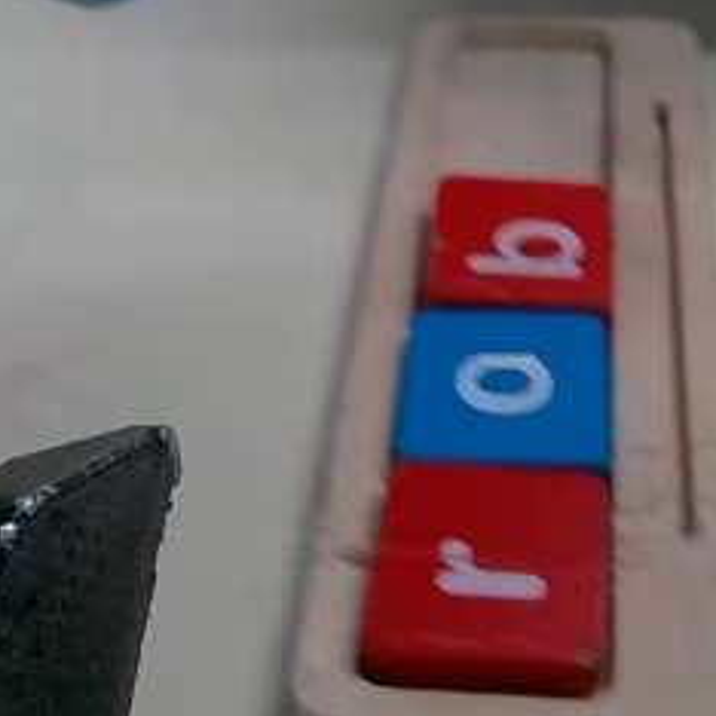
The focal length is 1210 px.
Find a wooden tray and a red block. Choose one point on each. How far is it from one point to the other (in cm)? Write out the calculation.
Wooden tray: pixel (555, 102), depth ≈ 24.8 cm
Red block: pixel (494, 555), depth ≈ 16.2 cm
Difference across the image ≈ 8.3 cm
Depth difference = 24.8 - 16.2 = 8.6 cm
Total distance = sqrt(difference across the image^2 + depth difference^2) = sqrt(8.3^2 + 8.6^2) = 12.0 cm
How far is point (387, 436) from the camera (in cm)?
18.1
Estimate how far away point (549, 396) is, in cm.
18.1
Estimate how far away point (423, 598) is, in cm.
15.7
